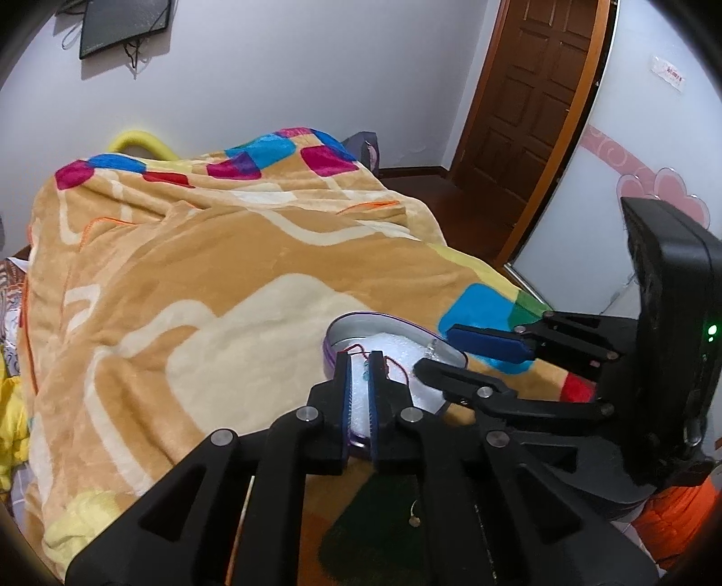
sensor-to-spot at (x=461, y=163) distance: 1.821 m
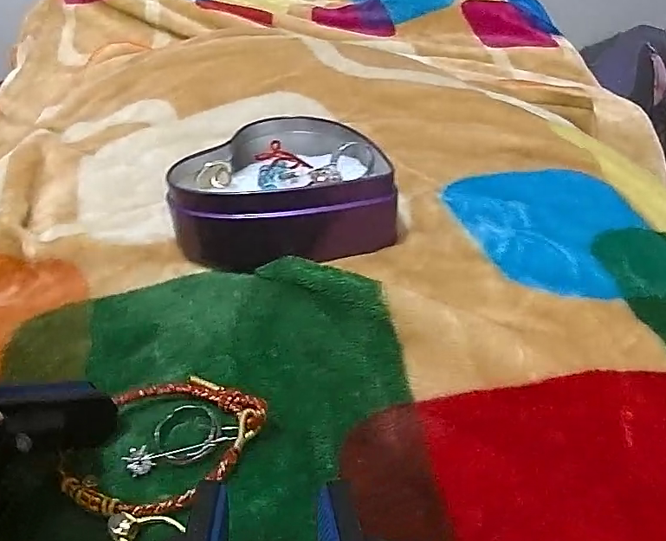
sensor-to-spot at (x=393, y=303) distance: 0.188 m
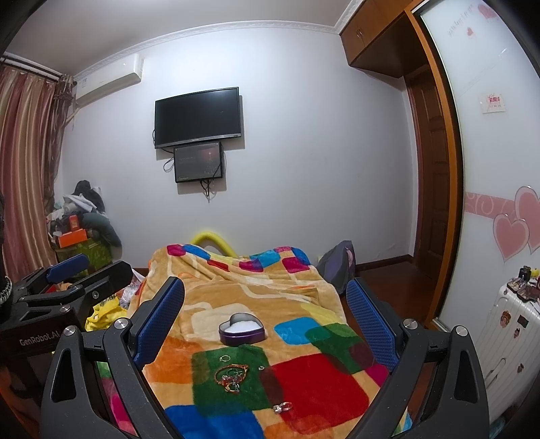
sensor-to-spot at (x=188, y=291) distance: 0.613 m
